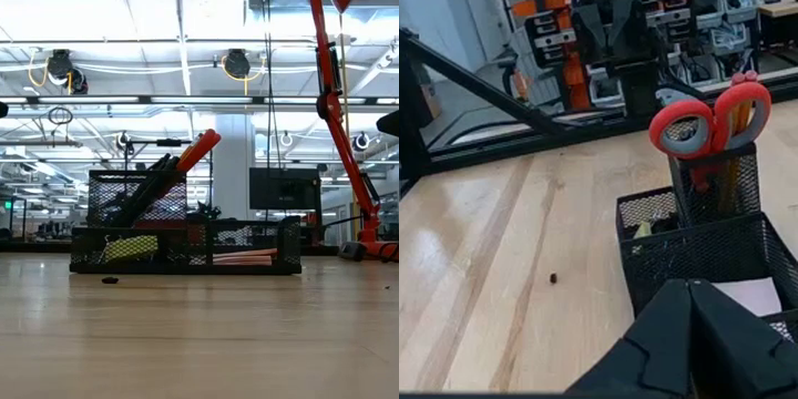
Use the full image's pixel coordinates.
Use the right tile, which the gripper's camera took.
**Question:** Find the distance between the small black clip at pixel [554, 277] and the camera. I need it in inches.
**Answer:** 15.6 inches

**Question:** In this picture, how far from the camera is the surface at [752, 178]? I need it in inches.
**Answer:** 12.0 inches

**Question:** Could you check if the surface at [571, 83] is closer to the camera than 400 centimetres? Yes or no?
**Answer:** yes

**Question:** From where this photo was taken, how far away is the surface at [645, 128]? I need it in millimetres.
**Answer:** 690 millimetres

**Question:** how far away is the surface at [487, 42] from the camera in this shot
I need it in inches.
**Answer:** 181.3 inches

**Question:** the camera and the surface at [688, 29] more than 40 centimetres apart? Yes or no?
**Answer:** yes

